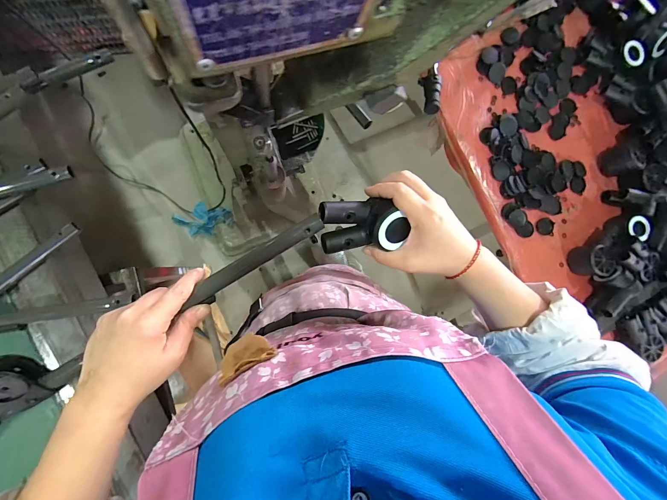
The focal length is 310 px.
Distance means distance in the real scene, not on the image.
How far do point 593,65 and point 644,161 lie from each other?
0.22 meters

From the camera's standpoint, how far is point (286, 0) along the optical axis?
0.343 ft

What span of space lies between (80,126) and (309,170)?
0.90m

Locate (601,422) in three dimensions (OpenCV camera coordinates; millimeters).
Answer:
(207, 134, 237)

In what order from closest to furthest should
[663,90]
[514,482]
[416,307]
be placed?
[514,482] → [663,90] → [416,307]

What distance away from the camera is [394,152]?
4.507ft

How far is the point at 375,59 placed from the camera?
0.577 ft

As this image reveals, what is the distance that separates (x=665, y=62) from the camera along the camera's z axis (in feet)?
1.96

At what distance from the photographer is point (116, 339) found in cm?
28.0

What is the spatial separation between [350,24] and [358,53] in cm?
5.9

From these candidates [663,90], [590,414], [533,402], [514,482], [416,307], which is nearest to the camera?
[514,482]

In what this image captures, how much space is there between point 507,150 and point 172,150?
1255 mm

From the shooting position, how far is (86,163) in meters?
1.20

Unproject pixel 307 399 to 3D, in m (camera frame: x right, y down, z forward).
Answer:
(-0.016, 0.094, 0.191)

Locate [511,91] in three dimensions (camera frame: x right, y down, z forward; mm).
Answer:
(354, -315, 610)

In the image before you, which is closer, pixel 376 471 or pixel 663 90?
pixel 376 471

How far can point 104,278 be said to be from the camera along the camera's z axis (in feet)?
1.96

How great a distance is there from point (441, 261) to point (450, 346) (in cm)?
11.8

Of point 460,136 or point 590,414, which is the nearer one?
point 590,414

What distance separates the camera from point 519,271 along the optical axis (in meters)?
0.61

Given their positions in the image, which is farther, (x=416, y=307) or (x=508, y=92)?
(x=416, y=307)

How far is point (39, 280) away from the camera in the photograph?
442 millimetres

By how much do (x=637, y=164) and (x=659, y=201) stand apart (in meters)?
0.08
